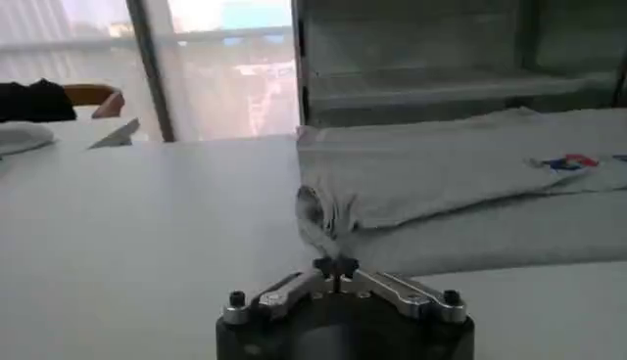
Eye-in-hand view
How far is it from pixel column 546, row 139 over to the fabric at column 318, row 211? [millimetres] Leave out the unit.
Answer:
337
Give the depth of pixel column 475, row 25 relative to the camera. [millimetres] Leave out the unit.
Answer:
1304
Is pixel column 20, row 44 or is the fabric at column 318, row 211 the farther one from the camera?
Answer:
pixel column 20, row 44
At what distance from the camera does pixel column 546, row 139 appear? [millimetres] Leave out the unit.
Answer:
419
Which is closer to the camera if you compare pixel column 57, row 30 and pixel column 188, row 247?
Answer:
pixel column 188, row 247
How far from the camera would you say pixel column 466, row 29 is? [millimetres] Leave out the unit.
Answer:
1308
